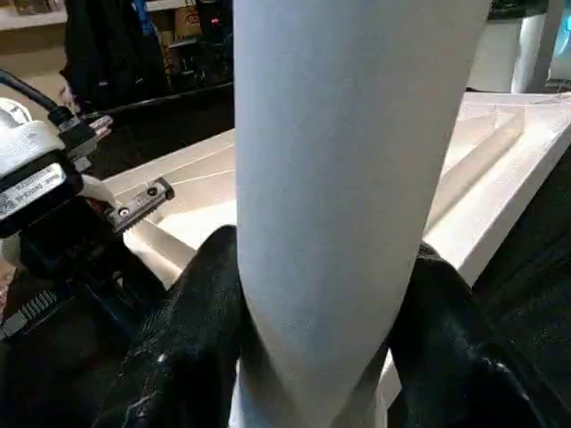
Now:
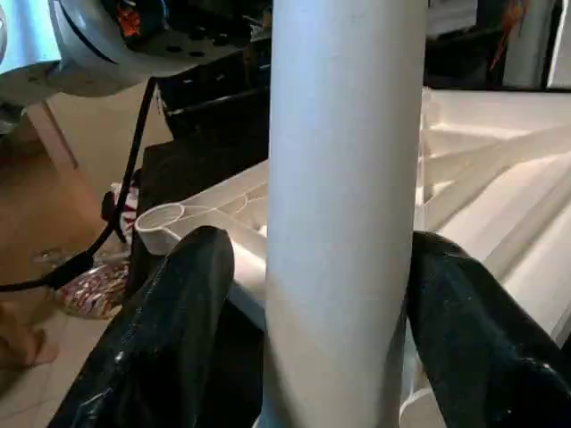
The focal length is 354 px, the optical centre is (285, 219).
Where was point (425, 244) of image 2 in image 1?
on the gripper
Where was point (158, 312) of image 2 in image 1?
on the gripper
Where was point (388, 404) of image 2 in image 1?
on the gripper
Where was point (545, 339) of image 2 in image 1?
on the gripper
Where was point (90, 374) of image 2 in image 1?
on the gripper
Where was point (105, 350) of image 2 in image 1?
on the gripper
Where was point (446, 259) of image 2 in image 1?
on the gripper
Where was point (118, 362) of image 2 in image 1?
on the gripper
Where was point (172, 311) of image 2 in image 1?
on the gripper
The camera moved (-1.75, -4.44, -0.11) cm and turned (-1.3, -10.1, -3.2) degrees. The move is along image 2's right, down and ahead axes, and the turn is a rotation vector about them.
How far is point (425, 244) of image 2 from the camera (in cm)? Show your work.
Same point in image 1: it moves with the camera, so can't triangulate
Depth ≈ 8.9 cm
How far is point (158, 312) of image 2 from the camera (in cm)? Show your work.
Same point in image 1: it moves with the camera, so can't triangulate
Depth ≈ 7.1 cm
